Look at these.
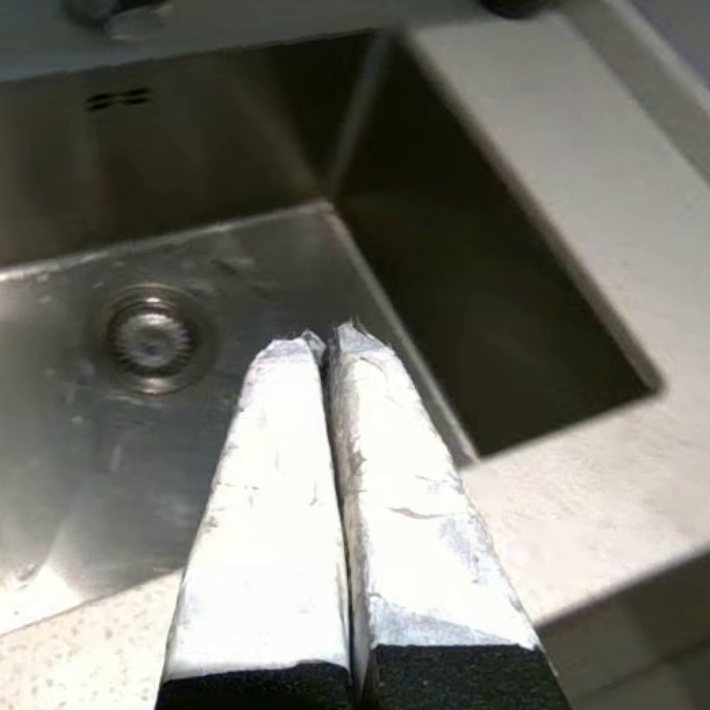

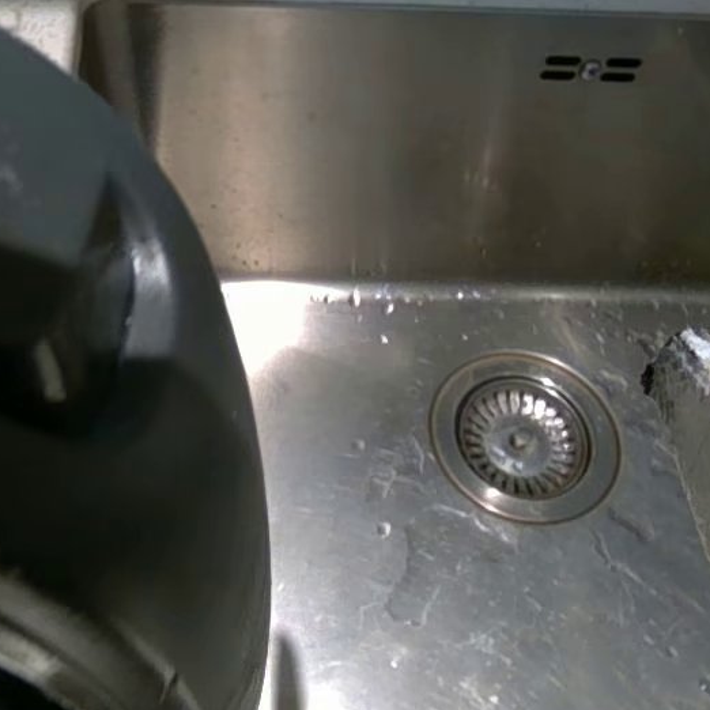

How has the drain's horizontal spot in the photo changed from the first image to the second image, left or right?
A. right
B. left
A.
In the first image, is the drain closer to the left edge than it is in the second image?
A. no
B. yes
B.
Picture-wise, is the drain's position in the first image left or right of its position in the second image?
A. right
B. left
B.
